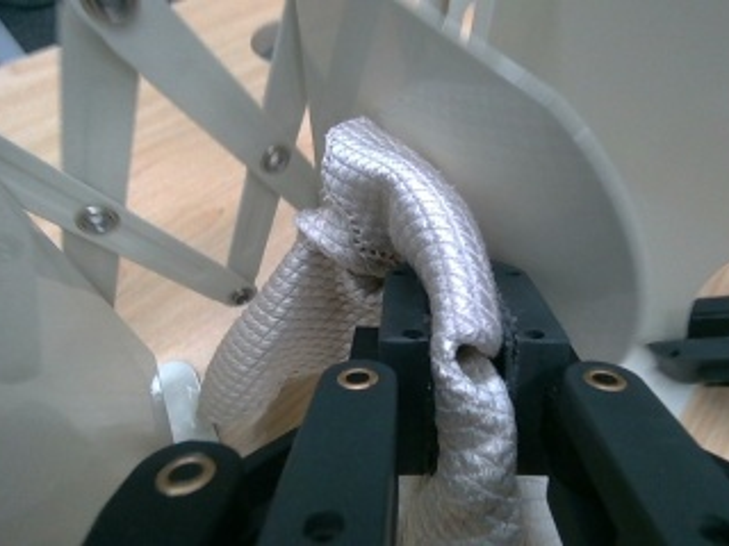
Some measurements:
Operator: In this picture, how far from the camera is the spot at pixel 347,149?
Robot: 100 mm.
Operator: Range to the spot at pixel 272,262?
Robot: 237 mm.
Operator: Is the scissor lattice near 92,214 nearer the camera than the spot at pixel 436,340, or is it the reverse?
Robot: The spot at pixel 436,340.
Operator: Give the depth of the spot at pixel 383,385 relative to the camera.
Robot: 70 mm.
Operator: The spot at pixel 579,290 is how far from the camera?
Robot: 101 mm.
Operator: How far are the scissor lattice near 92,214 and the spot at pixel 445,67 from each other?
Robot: 97 mm.
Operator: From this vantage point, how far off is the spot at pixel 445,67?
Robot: 94 mm.
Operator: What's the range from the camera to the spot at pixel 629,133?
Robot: 153 mm.
